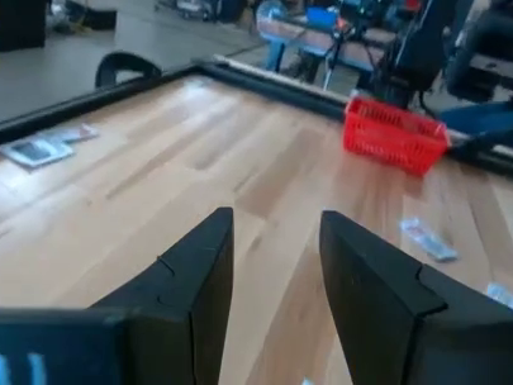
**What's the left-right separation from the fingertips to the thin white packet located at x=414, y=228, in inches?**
About 6.9 inches to the right.

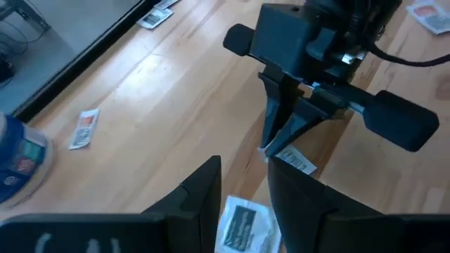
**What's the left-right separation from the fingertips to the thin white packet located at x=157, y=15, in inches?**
About 5.7 inches to the left.

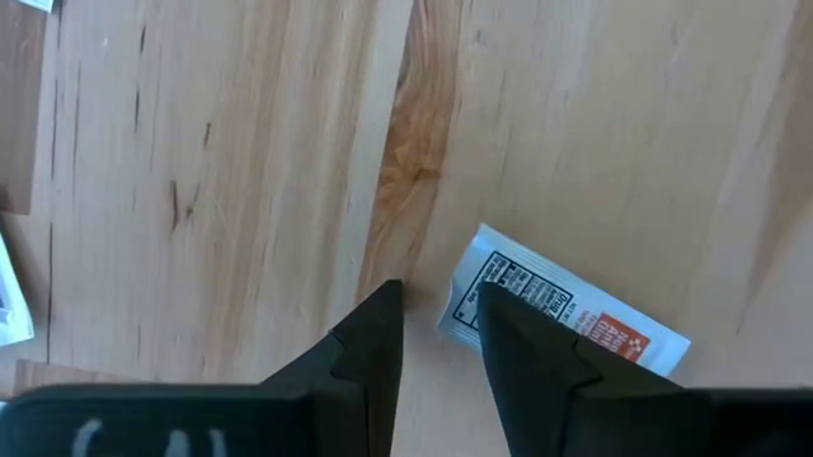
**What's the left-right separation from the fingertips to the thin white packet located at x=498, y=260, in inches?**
About 0.5 inches to the right.

